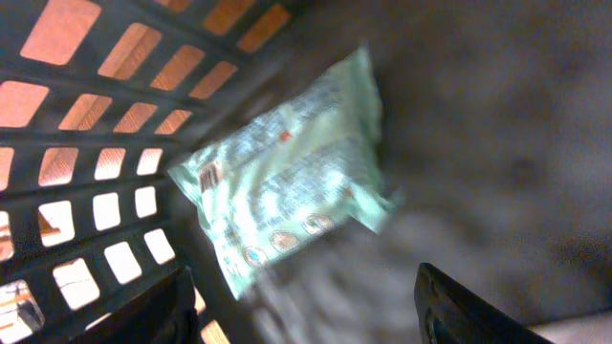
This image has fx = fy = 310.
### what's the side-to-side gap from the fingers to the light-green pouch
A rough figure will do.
1 cm left.

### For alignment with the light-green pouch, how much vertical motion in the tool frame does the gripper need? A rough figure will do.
1 cm up.

